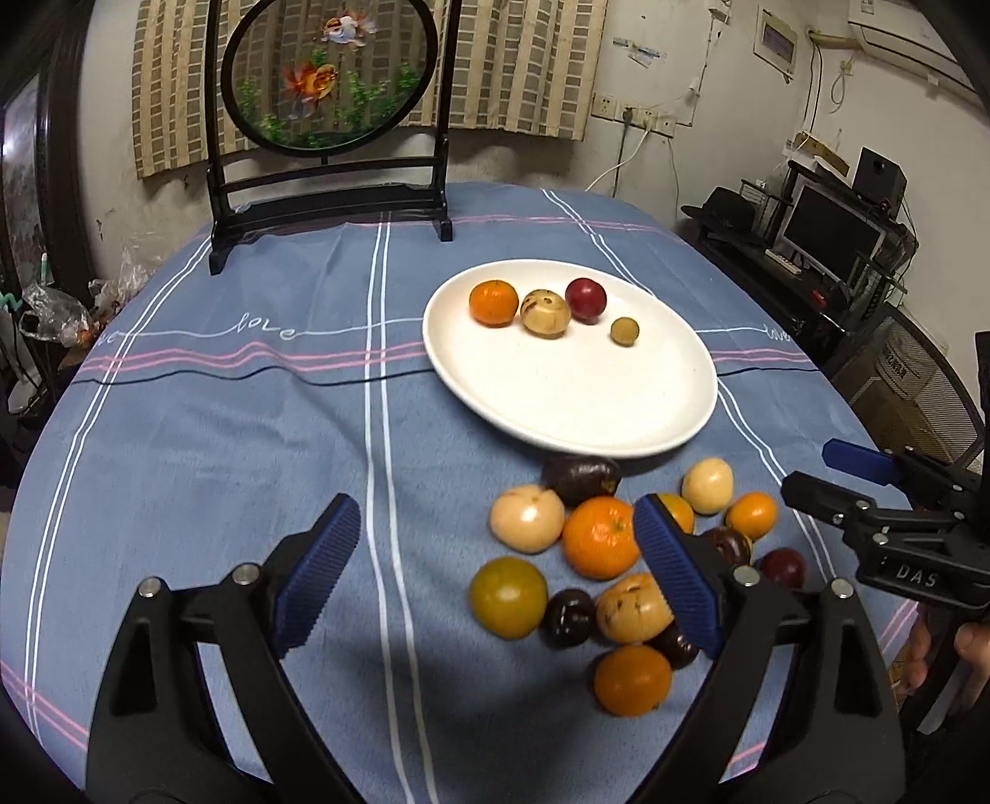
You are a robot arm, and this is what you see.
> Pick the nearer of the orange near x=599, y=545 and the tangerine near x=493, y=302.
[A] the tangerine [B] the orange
[B] the orange
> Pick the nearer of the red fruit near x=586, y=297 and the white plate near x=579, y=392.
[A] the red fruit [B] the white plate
[B] the white plate
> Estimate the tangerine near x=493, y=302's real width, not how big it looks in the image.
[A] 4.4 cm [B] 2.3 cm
[A] 4.4 cm
